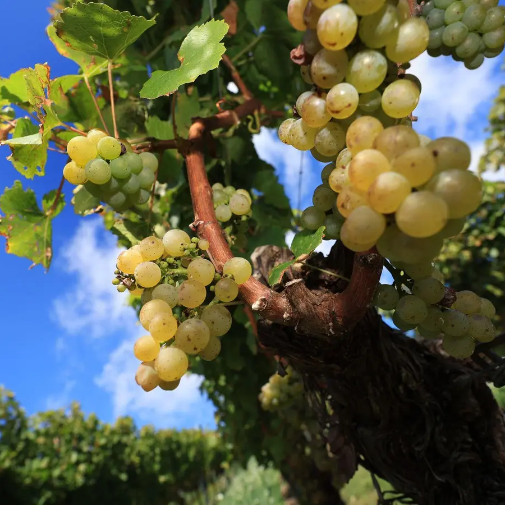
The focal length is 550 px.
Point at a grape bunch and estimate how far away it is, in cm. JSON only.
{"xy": [177, 303], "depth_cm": 26.7}
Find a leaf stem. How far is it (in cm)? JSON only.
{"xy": [112, 96], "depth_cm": 29.3}
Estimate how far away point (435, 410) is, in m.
0.342
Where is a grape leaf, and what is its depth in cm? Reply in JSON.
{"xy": [191, 58], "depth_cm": 28.9}
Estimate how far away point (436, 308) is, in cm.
28.3
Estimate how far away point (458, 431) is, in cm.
34.3
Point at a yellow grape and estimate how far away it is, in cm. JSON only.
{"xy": [421, 215], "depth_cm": 17.4}
